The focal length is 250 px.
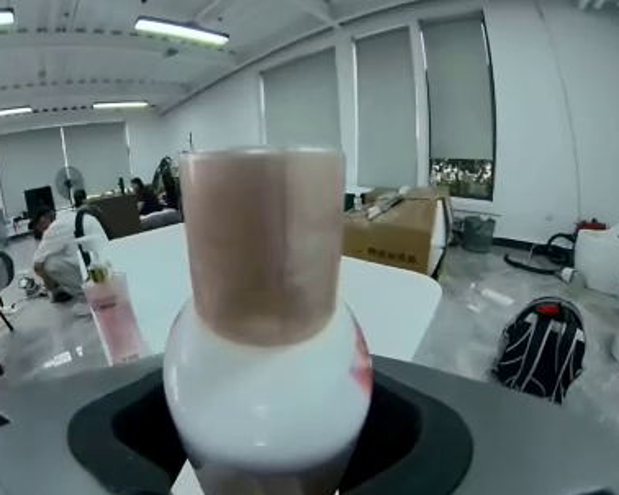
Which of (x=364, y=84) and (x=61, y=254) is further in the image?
(x=364, y=84)

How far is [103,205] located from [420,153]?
354.0 centimetres

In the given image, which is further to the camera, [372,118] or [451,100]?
[372,118]

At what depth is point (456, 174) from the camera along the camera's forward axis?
2.72 metres

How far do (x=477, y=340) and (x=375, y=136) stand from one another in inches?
107.57

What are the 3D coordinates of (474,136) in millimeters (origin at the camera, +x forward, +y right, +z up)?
(2469, 1901, 1206)

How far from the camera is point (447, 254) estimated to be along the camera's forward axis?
2353 mm

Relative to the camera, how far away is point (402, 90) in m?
2.75

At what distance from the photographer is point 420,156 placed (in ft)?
9.38

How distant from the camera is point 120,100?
3756 millimetres

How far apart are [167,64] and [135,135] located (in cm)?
208.1

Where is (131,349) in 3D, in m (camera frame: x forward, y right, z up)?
(0.342, -0.295, -0.181)

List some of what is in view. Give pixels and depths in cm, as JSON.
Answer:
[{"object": "tub", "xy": [264, 399], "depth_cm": 5.3}, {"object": "bottle", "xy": [264, 356], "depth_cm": 5.6}]

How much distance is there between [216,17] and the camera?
2348 mm

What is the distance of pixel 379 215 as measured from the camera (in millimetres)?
1810

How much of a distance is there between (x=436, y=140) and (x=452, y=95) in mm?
554

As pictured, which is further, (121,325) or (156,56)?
(156,56)

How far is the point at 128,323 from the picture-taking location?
33.3 cm
